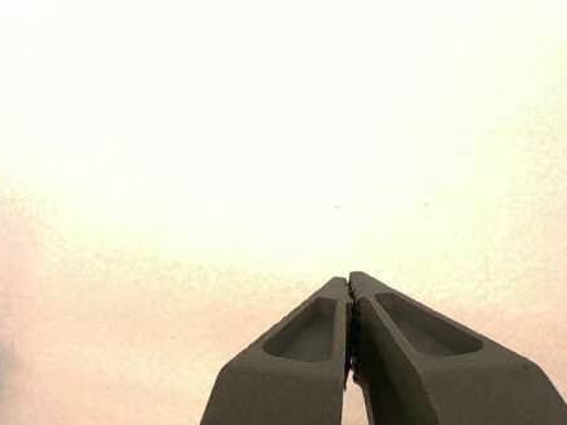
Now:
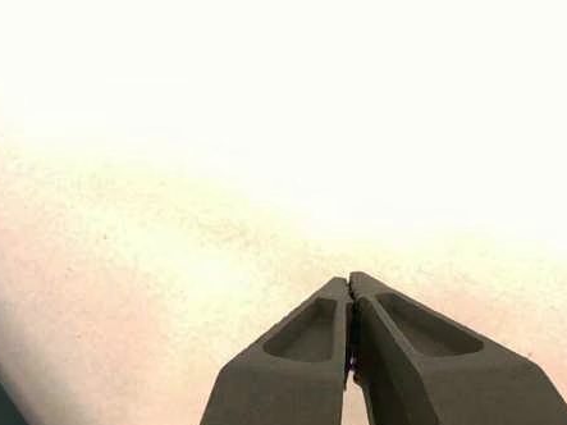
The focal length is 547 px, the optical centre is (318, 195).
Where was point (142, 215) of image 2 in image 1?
[17, 155]
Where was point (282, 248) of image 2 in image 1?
[136, 163]
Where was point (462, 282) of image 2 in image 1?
[285, 165]
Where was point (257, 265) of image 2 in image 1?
[117, 178]
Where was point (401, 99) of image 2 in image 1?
[225, 40]
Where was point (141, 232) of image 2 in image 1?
[16, 168]
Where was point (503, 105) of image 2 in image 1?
[306, 34]
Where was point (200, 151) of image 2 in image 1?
[63, 100]
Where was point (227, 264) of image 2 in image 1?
[91, 181]
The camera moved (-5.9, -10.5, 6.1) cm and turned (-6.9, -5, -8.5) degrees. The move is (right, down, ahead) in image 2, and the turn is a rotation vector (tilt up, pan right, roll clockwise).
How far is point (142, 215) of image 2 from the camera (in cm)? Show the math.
Match in image 1: (17, 155)
Lens distortion: small
Corrected for the turn = (17, 155) rotated by (6.9, 5, 8.5) degrees = (85, 51)
Disparity in y = 51 - 215 = -164 px
Pixels from centre = 51 - 195 = -144 px
Depth = (focal length · move down - pixels from centre · move ahead) / disparity = (547 · (-10.5) - (-144) · 6.1) / (-164) = (-5743.5 - (-878.4)) / (-164) = -4865.1 / (-164) = 29.7 cm
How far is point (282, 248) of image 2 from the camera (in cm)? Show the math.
Match in image 1: (136, 163)
Lens distortion: small
Corrected for the turn = (136, 163) rotated by (6.9, 5, 8.5) degrees = (196, 75)
Disparity in y = 75 - 248 = -173 px
Pixels from centre = 75 - 195 = -120 px
Depth = (focal length · move down - pixels from centre · move ahead) / disparity = (547 · (-10.5) - (-120) · 6.1) / (-173) = (-5743.5 - (-732)) / (-173) = -5011.5 / (-173) = 29.0 cm
